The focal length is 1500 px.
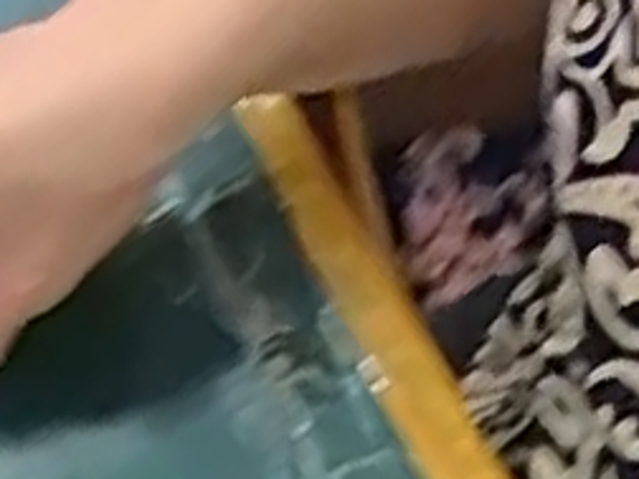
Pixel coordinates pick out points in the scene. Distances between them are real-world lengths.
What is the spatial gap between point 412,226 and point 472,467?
0.761 metres

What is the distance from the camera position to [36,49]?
0.412m

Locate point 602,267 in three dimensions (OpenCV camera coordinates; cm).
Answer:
(6.9, 0.7, 36.9)

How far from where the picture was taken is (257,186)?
19.15 inches

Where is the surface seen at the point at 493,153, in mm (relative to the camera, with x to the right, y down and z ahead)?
(139, -69, 1216)

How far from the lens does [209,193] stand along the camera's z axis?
1.582 ft

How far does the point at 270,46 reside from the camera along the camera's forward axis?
0.425 meters

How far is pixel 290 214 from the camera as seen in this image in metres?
0.483

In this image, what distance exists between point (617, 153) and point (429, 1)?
0.376 ft

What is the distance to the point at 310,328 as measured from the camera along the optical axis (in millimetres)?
464

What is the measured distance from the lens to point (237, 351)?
45.8 centimetres

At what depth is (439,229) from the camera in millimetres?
1194

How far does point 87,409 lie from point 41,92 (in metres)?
0.111

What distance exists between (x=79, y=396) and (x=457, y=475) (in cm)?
11.9

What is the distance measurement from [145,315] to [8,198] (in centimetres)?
8.5

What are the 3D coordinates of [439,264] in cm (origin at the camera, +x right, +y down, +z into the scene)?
(9.3, 2.0, 116.7)

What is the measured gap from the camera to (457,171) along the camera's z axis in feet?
3.982
